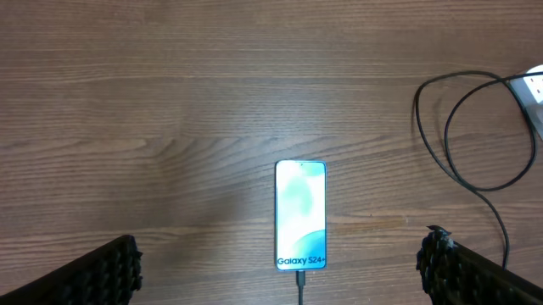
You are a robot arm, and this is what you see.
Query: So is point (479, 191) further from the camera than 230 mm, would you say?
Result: Yes
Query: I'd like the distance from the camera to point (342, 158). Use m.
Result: Approx. 0.429 m
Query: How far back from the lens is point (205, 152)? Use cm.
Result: Approx. 39.7 cm
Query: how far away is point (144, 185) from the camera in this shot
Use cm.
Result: Approx. 38.0 cm
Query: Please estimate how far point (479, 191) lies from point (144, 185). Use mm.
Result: Approx. 539 mm
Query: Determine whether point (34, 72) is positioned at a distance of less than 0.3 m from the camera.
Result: No
